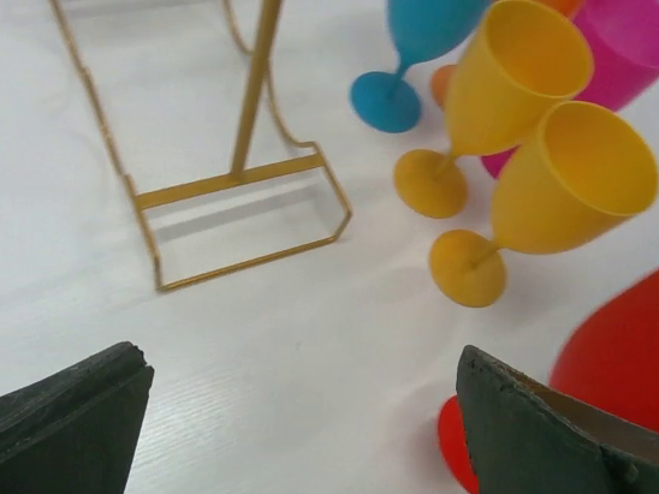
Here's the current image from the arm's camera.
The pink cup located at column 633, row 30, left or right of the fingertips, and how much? right: 25.1 cm
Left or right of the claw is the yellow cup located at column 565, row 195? right
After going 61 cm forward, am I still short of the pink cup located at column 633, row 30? no
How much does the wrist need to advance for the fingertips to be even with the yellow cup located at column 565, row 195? 15.4 cm
